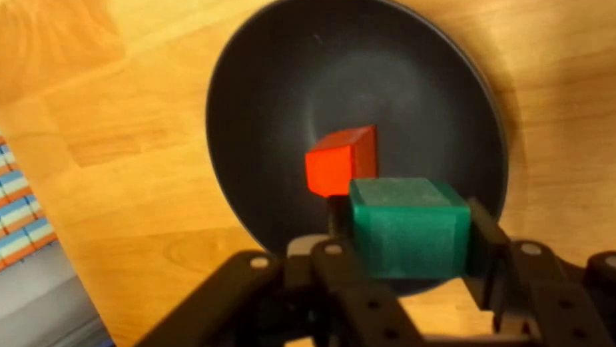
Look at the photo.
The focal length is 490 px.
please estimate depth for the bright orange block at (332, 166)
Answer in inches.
~11 inches
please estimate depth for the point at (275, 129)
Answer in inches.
~13 inches
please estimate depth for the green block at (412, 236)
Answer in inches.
~6 inches
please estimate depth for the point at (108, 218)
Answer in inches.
~19 inches
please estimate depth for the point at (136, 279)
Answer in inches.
~20 inches
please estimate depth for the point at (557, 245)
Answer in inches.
~11 inches
